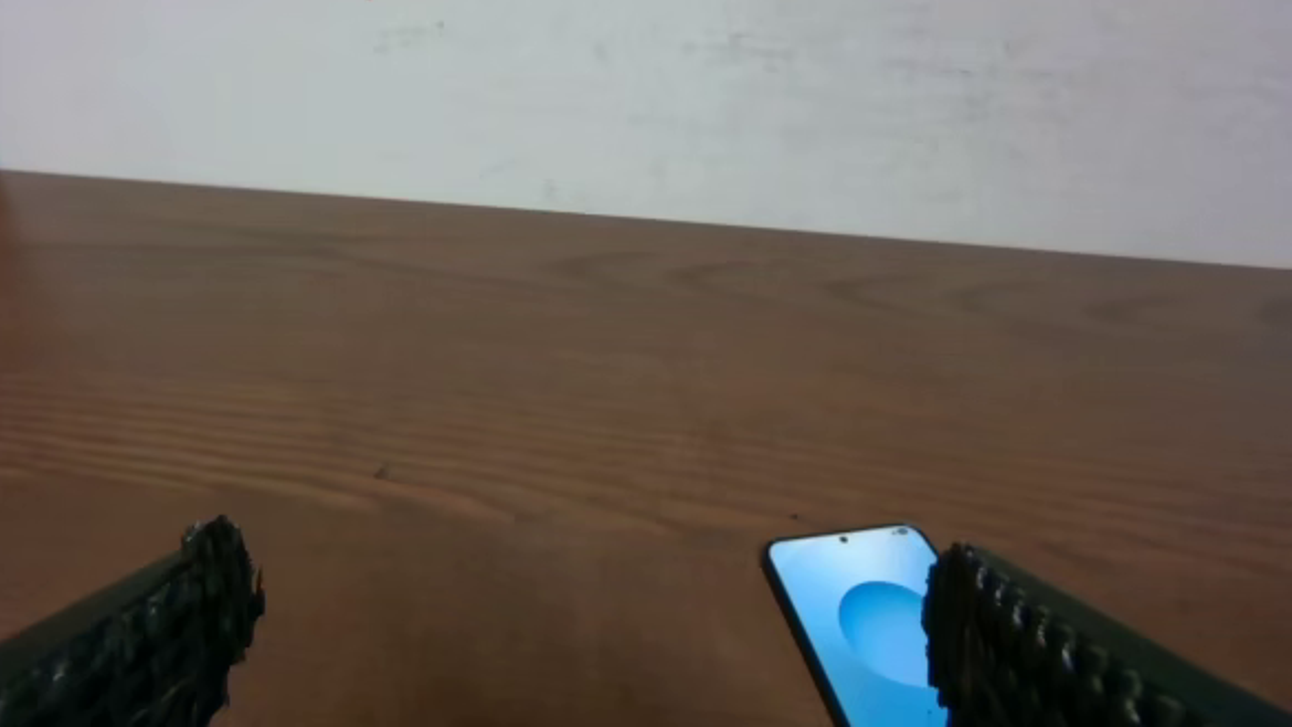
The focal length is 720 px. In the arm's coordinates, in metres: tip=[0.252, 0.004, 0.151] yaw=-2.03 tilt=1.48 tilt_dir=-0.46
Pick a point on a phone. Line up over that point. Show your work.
Phone: at (846, 575)
Spot straight below the gripper: below the image
Offset right in the image ≈ 0.117 m
Offset up in the image ≈ 0.138 m
Image right, in the arm's axes = (cos(yaw), sin(yaw)) = (cos(-2.03), sin(-2.03)) = (-0.443, -0.896)
Image up, in the arm's axes = (-sin(yaw), cos(yaw)) = (0.896, -0.443)
Move = offset right · image right + offset up · image up = 0.117 · (-0.443, -0.896) + 0.138 · (0.896, -0.443) = (0.072, -0.166) m
Target = tip + move = (0.252, 0.004) + (0.072, -0.166) = (0.324, -0.162) m
Distance to move = √(0.072² + (-0.166)²) = 0.181 m
Lined up before moving (within 0.02 m)? 0.181 ≥ 0.02, so no
